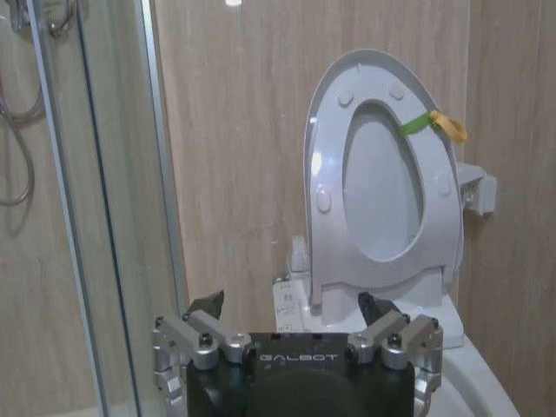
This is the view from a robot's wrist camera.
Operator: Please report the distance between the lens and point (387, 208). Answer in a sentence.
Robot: The estimated depth of point (387, 208) from the camera is 75.3 cm.
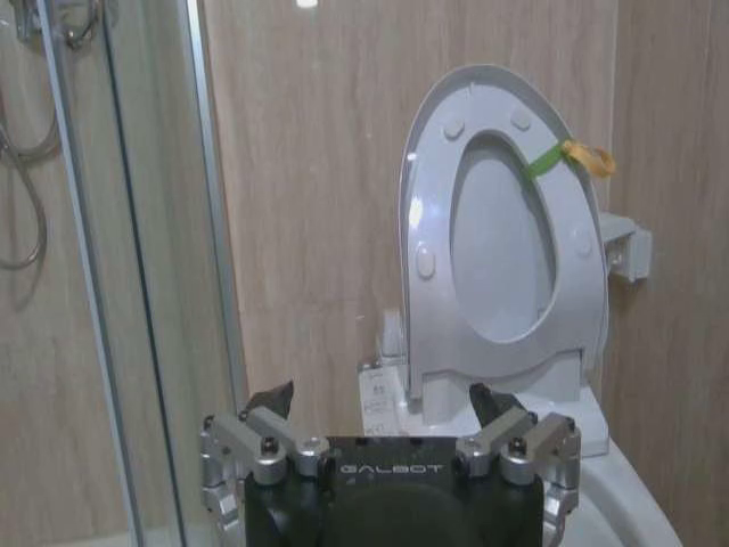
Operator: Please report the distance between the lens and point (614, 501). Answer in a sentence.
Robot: The estimated depth of point (614, 501) from the camera is 65.0 cm.
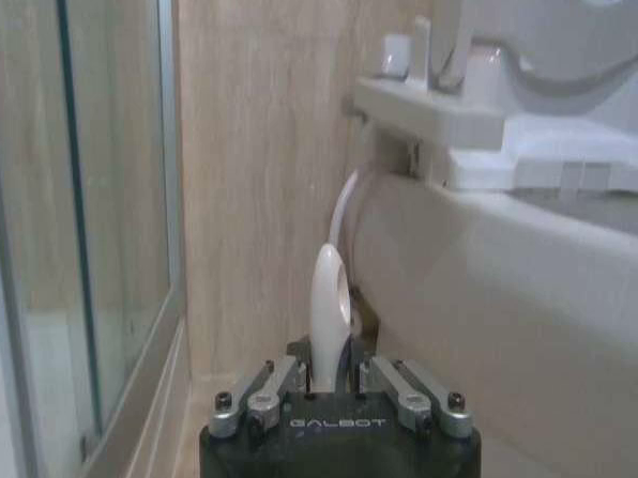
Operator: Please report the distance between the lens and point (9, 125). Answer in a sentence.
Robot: The estimated depth of point (9, 125) from the camera is 29.8 cm.
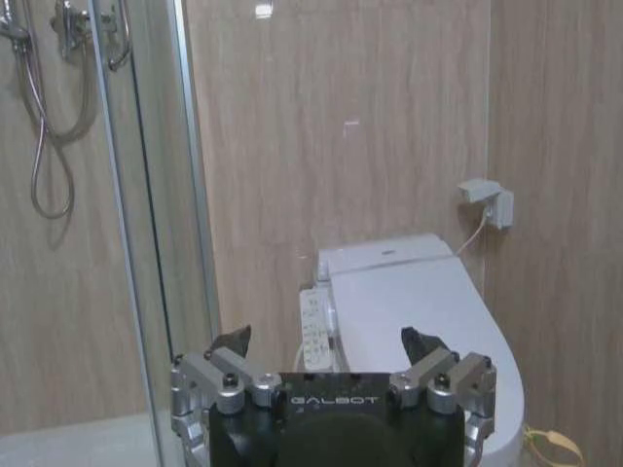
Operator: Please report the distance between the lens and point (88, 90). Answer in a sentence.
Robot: The estimated depth of point (88, 90) from the camera is 107.2 cm.
